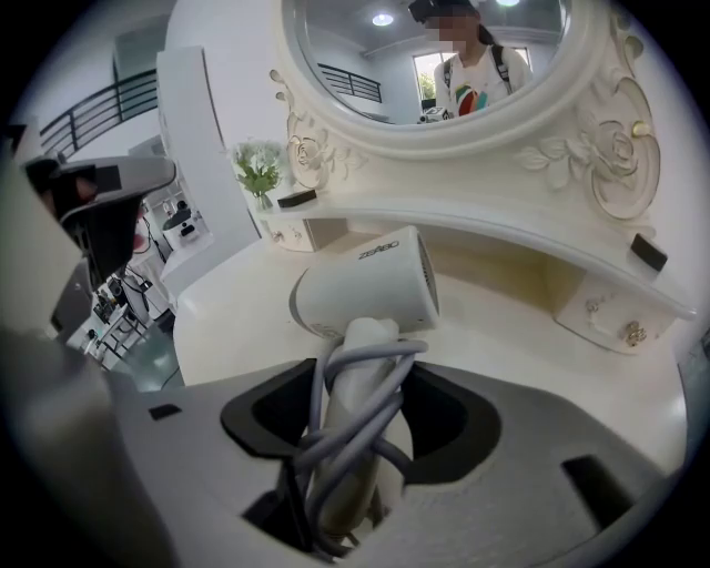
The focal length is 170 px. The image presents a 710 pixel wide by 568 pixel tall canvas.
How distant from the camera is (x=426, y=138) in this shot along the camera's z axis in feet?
0.567

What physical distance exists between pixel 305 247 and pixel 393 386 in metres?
0.307

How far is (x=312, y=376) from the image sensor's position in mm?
93

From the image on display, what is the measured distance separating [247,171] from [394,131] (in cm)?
38.3

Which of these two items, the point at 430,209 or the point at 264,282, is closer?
the point at 430,209

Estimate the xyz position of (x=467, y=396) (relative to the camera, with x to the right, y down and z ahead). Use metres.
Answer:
(0.046, 0.048, 0.052)

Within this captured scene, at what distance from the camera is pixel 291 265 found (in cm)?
31.0

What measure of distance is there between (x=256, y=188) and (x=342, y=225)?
0.272m

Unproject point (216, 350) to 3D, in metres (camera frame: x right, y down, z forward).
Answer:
(-0.188, 0.096, 0.177)

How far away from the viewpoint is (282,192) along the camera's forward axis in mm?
439

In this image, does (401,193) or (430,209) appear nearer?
(430,209)

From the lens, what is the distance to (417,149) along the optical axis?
0.621 feet

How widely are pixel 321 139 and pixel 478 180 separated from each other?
292 millimetres

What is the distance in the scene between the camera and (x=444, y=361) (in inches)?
5.04

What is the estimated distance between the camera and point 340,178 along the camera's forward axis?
0.314 m

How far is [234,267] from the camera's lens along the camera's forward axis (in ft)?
1.195

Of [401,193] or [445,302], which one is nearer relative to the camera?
[445,302]

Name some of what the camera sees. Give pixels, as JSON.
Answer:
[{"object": "grey cord", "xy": [361, 412]}]
